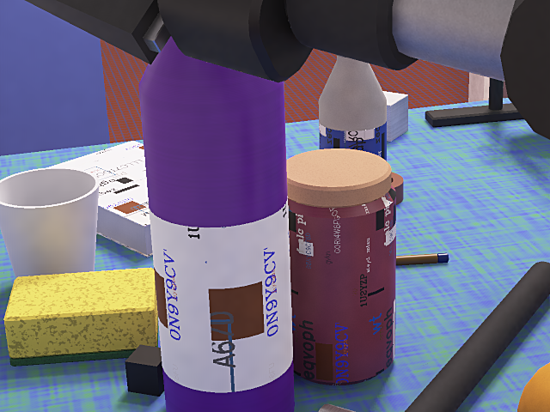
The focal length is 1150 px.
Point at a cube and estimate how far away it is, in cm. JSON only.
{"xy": [145, 371], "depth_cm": 79.7}
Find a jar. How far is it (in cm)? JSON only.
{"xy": [342, 264], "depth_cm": 76.3}
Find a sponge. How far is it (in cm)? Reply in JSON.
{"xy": [81, 316], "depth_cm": 83.4}
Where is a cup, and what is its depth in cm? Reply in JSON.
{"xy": [50, 227], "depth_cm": 90.5}
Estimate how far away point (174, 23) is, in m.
0.451
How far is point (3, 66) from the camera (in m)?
3.187
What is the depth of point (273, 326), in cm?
72.7
